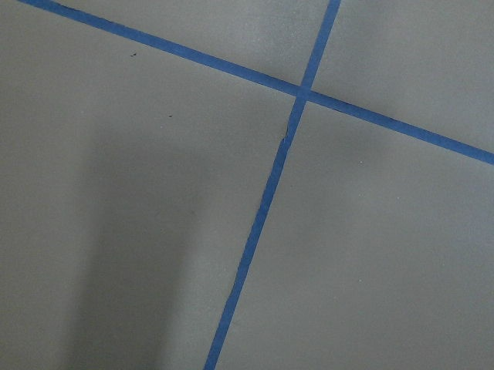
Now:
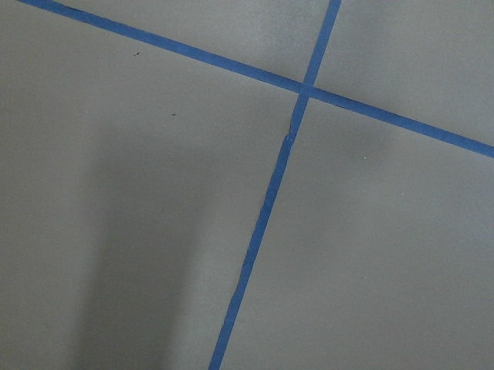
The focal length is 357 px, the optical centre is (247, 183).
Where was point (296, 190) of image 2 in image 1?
[292, 193]
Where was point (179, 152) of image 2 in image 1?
[175, 153]
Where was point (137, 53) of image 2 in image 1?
[134, 54]
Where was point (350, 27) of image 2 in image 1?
[348, 31]
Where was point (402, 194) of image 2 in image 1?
[398, 198]
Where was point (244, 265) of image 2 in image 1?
[239, 268]
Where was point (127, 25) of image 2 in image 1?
[124, 26]
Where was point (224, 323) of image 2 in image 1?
[218, 325]
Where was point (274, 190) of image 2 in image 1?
[270, 192]
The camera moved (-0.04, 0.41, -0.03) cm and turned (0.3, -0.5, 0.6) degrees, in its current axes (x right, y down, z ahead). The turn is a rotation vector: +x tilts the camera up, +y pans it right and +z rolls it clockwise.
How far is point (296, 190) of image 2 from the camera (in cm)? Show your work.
Same point in image 1: (292, 193)
Lens distortion: small
With the camera's turn undone = (292, 193) rotated by (-0.3, 0.5, -0.6) degrees = (295, 194)
Parallax in y = 194 - 190 = 4 px, too small to triangulate
Depth by eye ≈ 33.5 cm
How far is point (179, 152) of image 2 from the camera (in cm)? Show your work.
Same point in image 1: (175, 153)
Lens distortion: small
With the camera's turn undone = (175, 153) rotated by (-0.3, 0.5, -0.6) degrees = (178, 156)
Parallax in y = 156 - 152 = 4 px, too small to triangulate
Depth by eye ≈ 33.3 cm
